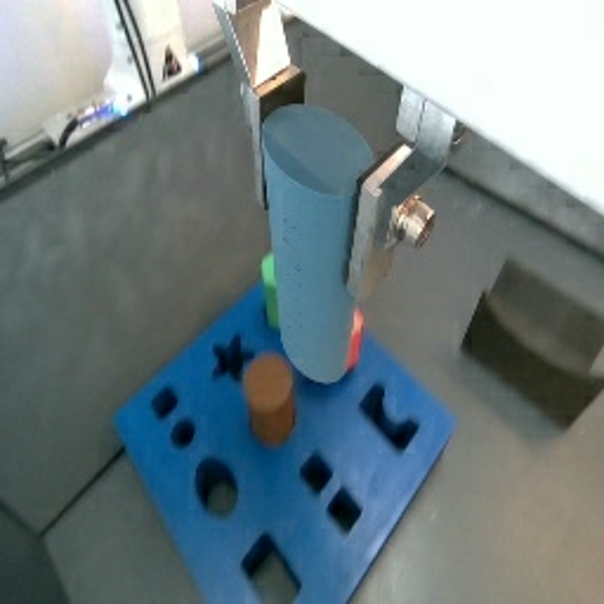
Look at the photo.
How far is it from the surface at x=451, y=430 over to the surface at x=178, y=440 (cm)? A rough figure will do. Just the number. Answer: 25
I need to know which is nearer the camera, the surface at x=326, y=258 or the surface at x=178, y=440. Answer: surface at x=326, y=258
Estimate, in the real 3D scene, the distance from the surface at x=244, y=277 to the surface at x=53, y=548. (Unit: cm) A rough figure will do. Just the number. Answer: 28
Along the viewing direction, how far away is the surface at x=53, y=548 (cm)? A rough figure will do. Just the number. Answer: 34
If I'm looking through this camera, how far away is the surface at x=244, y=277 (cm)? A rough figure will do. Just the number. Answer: 46
